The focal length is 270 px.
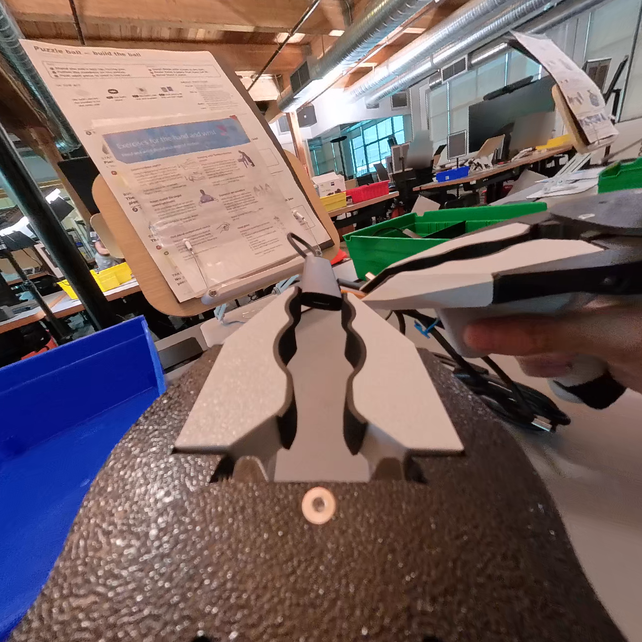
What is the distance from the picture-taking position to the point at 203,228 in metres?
0.412

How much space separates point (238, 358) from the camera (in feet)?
0.294

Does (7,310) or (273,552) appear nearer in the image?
(273,552)

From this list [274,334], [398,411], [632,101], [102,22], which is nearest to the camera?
[398,411]

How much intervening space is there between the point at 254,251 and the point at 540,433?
0.406 meters

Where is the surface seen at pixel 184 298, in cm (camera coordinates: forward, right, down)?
(37.3, -18.9, -3.1)

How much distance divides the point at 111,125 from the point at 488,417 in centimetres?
56.9

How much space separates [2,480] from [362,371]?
44.5 centimetres

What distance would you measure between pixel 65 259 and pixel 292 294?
2.553 ft

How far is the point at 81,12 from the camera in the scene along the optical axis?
2.795m

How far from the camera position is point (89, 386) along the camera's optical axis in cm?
35.5

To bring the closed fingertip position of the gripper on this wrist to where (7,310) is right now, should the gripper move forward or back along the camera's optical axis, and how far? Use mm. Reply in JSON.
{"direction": "forward", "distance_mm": 1127}

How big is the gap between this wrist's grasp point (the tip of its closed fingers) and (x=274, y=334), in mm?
58

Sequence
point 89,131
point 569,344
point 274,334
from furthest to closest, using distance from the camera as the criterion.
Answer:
1. point 89,131
2. point 569,344
3. point 274,334

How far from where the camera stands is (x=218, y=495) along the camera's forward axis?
5.1cm

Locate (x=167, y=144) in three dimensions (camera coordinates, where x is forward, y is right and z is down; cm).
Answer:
(42.0, -23.9, -27.4)

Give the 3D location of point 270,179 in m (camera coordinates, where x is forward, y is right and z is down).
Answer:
(0.483, -0.090, -0.253)

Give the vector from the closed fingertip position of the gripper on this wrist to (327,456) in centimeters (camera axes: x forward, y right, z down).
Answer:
(7.4, 0.5, 12.9)

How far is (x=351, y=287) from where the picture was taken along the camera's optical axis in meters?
0.173

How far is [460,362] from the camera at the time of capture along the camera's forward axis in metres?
0.206

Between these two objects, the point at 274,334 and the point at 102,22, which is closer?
the point at 274,334

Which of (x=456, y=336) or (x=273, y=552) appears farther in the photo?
(x=456, y=336)

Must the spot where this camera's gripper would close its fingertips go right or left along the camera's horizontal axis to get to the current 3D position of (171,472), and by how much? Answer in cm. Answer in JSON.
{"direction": "left", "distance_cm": 3.3}

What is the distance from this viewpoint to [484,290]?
12.0cm

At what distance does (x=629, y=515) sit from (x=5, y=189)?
7.055 meters

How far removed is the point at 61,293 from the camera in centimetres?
171.8

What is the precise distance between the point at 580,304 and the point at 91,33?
5.966 metres
